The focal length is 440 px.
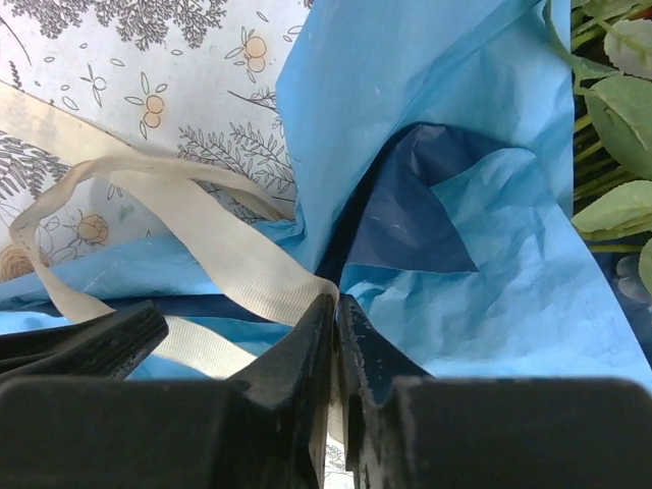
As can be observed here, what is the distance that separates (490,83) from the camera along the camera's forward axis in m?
0.147

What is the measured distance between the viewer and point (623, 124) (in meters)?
0.139

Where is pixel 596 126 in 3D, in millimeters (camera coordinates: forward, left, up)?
(147, -92, 40)

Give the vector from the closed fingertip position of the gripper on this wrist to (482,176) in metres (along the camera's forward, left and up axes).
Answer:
(0.004, -0.052, 0.044)

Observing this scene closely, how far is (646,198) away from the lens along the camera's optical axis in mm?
131

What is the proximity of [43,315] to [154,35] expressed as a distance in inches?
6.08

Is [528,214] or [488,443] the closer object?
[488,443]

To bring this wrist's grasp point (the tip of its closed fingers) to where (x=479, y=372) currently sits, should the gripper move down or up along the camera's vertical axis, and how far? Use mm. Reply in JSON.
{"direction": "down", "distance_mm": 20}

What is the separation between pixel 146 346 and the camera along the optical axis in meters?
0.163

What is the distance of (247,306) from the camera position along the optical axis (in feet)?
0.527

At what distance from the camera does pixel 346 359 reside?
0.088m

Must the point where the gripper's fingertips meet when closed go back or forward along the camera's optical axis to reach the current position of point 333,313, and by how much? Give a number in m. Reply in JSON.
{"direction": "back", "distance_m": 0.024}

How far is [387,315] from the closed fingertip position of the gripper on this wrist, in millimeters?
21

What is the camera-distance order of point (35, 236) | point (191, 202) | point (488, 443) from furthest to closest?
1. point (35, 236)
2. point (191, 202)
3. point (488, 443)

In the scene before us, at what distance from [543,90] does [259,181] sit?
0.457 ft

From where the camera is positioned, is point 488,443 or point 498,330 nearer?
point 488,443

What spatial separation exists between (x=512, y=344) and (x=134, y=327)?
12.8 centimetres

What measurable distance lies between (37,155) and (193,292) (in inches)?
4.91

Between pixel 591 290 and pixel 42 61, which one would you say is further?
pixel 42 61

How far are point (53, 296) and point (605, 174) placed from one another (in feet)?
0.819

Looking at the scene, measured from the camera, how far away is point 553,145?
0.474 feet

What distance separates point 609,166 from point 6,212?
307 millimetres

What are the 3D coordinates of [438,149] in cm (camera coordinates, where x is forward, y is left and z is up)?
(16.0, -4.1, 3.5)

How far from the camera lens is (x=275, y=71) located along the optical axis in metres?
0.216

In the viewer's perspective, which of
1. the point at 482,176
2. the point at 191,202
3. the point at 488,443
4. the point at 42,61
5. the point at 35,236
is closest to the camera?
the point at 488,443

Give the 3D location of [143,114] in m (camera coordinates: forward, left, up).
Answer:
(0.232, 0.095, 0.068)

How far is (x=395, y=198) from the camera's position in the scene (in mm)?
146
